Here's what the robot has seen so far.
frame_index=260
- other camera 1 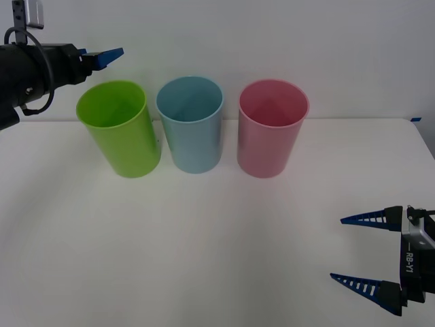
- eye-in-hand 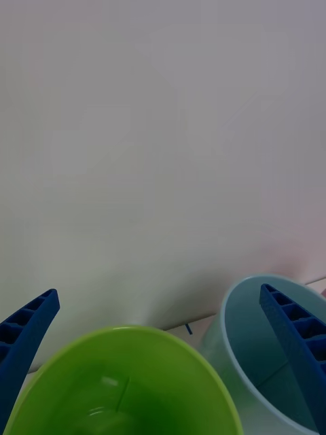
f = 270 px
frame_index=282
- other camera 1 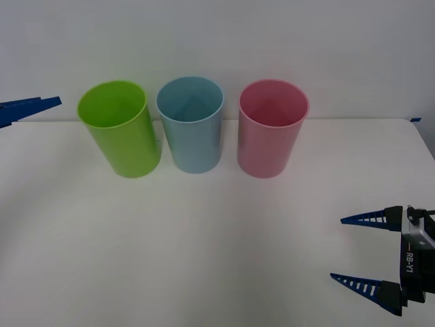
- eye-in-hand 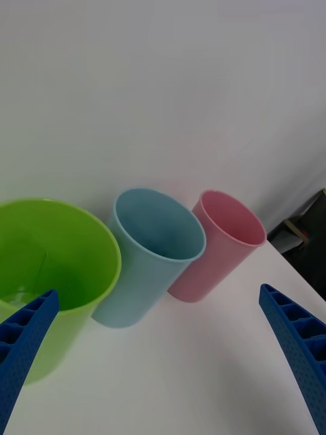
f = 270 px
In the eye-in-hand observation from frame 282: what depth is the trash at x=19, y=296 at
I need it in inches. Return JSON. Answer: {"estimate_in": 17.6}
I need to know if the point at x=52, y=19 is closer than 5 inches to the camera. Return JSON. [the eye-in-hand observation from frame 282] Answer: {"estimate": false}
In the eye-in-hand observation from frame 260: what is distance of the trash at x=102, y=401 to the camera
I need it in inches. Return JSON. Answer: {"estimate_in": 13.2}
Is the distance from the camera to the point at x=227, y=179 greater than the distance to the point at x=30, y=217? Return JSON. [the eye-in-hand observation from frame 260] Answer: {"estimate": true}
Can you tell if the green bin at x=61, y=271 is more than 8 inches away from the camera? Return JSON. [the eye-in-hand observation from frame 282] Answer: {"estimate": true}
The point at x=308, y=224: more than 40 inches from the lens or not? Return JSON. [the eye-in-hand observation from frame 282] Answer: {"estimate": true}
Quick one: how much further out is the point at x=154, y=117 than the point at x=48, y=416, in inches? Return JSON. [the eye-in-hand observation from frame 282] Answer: {"estimate_in": 4.4}
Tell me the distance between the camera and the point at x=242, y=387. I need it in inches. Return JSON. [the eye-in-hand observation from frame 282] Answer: {"estimate_in": 20.9}
